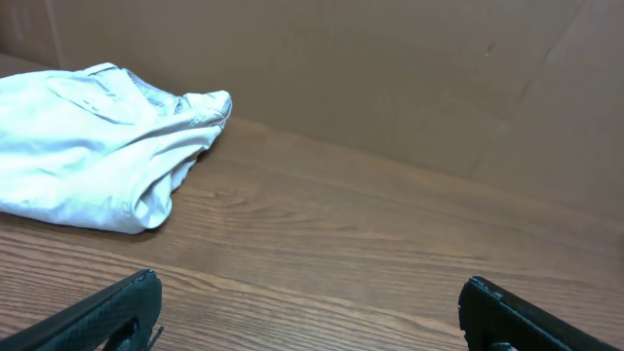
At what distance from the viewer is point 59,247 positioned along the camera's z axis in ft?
0.887

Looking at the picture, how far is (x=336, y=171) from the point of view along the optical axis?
0.531 meters

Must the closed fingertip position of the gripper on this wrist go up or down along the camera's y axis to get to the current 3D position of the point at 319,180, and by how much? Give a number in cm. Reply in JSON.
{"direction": "up", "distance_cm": 2.7}

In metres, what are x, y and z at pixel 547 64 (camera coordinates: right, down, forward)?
(0.399, -0.190, 0.534)

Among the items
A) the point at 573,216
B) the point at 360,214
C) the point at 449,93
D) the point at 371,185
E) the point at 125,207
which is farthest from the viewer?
the point at 573,216

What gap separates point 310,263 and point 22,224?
26.7cm

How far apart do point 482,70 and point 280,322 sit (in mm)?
520

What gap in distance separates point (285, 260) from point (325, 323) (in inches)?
3.03

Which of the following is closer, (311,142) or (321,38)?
(321,38)

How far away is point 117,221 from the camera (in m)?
0.281

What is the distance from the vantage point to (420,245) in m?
0.418

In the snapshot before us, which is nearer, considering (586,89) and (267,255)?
(267,255)

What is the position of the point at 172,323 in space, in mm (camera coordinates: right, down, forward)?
(-109, 114, 244)

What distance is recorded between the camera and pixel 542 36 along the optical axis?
0.509 m

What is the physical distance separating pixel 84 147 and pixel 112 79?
0.173 meters

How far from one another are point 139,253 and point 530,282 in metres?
0.472

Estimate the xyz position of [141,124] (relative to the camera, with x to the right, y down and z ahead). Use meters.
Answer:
(-0.206, -0.063, 0.379)

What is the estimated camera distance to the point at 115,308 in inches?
2.92

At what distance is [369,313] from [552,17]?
0.536 m

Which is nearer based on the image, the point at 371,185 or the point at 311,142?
the point at 371,185

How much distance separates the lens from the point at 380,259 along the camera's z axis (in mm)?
373

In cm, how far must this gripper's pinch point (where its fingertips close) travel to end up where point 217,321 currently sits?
19.6

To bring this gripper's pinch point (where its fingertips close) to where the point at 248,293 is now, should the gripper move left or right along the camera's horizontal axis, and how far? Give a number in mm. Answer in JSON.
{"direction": "left", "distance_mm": 57}

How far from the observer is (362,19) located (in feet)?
1.655

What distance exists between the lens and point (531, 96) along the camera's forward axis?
0.564 meters

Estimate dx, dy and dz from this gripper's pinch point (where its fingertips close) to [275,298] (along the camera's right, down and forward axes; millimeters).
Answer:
(-33, 78, 193)

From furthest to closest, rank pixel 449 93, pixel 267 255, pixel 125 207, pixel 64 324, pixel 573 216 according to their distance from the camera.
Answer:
pixel 573 216
pixel 449 93
pixel 267 255
pixel 125 207
pixel 64 324
